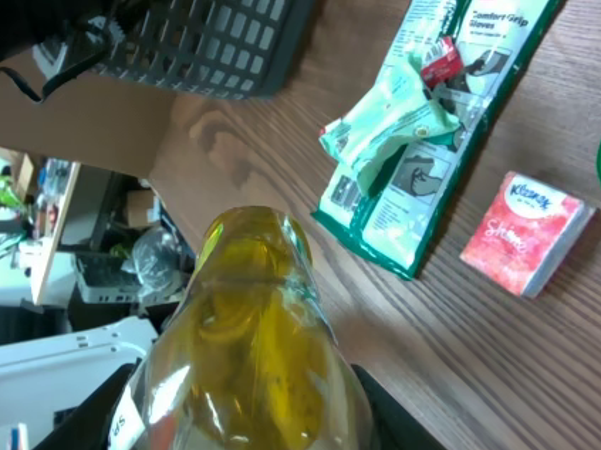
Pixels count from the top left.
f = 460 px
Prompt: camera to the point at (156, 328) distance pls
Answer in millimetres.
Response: 437 mm

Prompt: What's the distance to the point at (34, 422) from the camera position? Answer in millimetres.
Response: 334 mm

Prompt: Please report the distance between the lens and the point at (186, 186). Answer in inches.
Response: 31.1 in

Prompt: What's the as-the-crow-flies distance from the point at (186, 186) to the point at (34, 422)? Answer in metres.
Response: 0.506 m

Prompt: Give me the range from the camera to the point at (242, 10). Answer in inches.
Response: 20.4 in

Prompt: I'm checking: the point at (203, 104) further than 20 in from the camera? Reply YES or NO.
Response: YES

